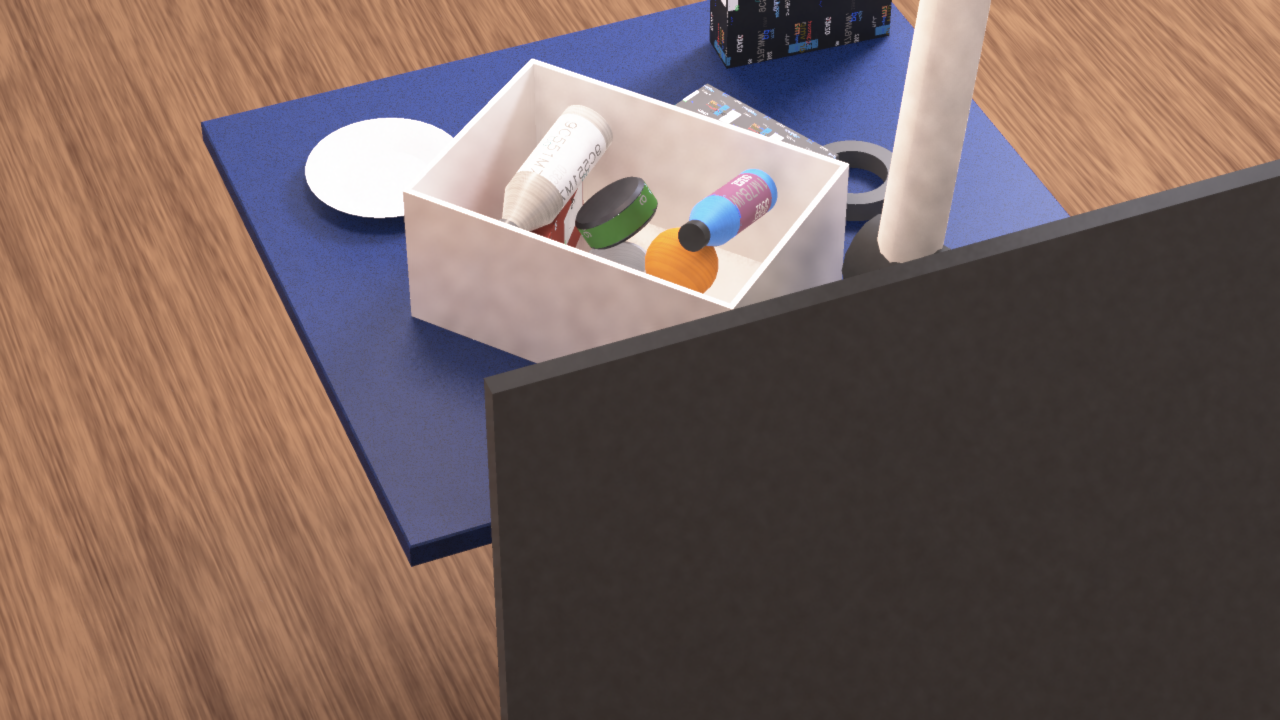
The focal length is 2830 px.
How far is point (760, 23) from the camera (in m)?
3.30
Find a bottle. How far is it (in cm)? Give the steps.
Pixel: (556, 168)
Endpoints: (531, 154), (577, 188)
Size in pixels = sqrt((577 - 531)^2 + (188 - 154)^2) = 57 px
Real size: about 5.9 cm
Distance from the camera = focal length * real size / size in pixels = 2830 * 5.9 / 57 = 292.9 cm
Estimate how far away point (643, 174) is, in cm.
307.3
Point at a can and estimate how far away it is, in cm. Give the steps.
Pixel: (616, 213)
Endpoints: (583, 236), (649, 190)
Size in pixels = sqrt((649 - 583)^2 + (236 - 190)^2) = 80 px
Real size: about 8.2 cm
Distance from the camera = focal length * real size / size in pixels = 2830 * 8.2 / 80 = 290.1 cm
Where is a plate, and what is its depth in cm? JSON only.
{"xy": [372, 164], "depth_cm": 319.1}
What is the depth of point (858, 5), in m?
3.33
